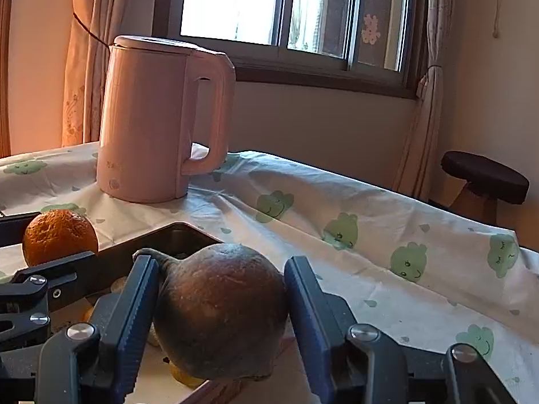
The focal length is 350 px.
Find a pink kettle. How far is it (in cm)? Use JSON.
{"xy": [152, 74], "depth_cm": 41.8}
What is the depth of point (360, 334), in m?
0.072
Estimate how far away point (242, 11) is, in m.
1.377
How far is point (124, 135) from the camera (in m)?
0.446
